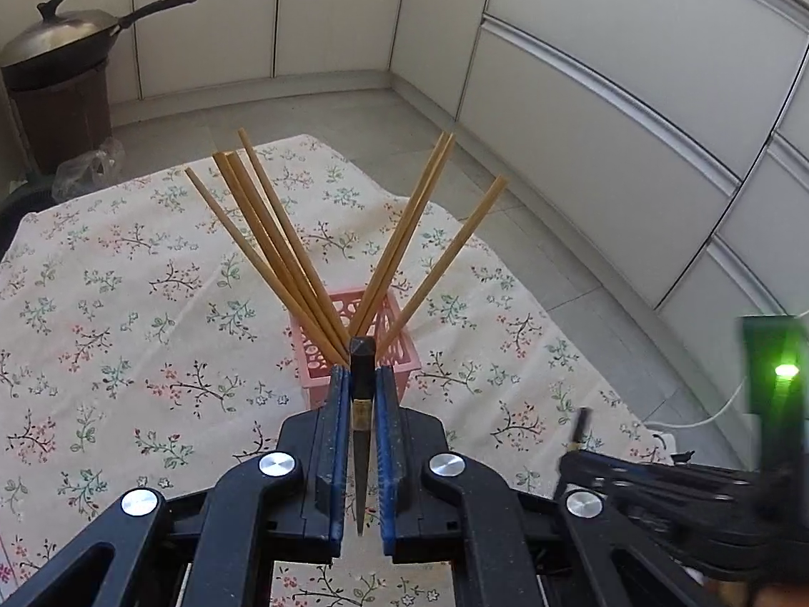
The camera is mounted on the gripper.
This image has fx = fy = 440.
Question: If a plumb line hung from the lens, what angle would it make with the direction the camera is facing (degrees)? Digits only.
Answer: 41

